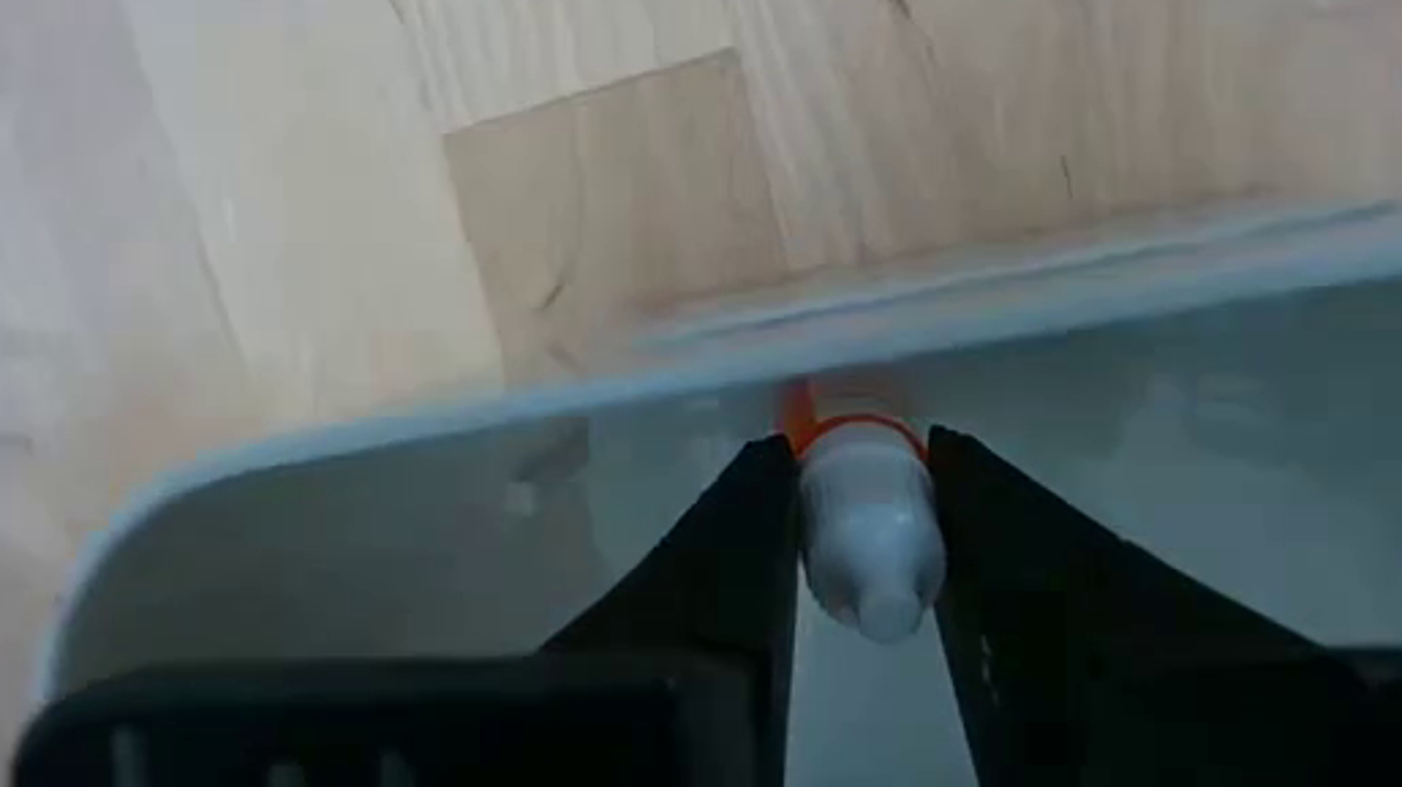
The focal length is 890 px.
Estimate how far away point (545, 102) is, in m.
0.126
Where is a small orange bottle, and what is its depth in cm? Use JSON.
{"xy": [864, 521], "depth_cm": 8.4}
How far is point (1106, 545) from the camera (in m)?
0.075
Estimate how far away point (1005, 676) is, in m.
0.075
